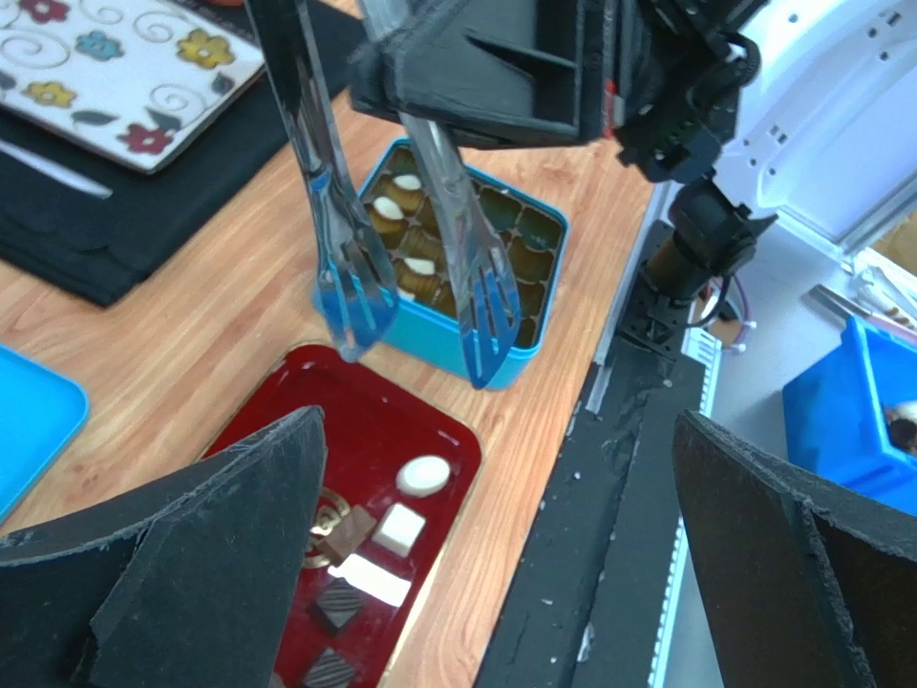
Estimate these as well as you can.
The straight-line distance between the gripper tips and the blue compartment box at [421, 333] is 34.3cm.
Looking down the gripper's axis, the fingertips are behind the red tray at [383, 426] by 17.1cm.
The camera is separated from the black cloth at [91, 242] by 44.1cm.
